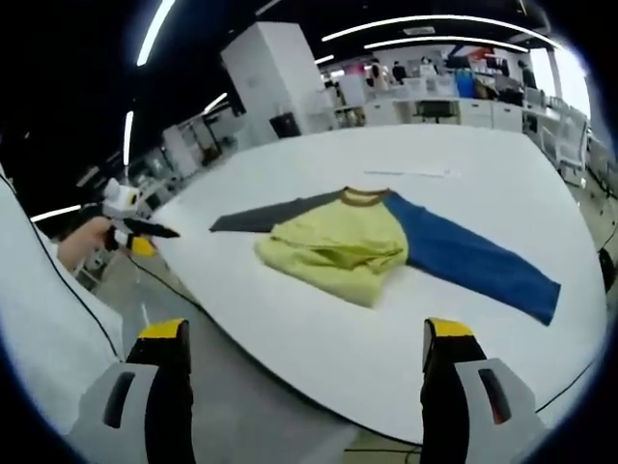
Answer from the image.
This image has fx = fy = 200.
> Distance of pixel (315, 182) from camera < 0.87 m?
yes
> Camera distance of pixel (144, 174)?
around 4.44 m
> Could you estimate how far pixel (407, 93) is from the camera?
around 1.74 m
> I need the actual distance from pixel (315, 182) to pixel (407, 93), not the on-screen one.
around 2.13 m
> For my depth test, please say which of pixel (235, 64) and pixel (377, 244) is the farther object.
pixel (235, 64)
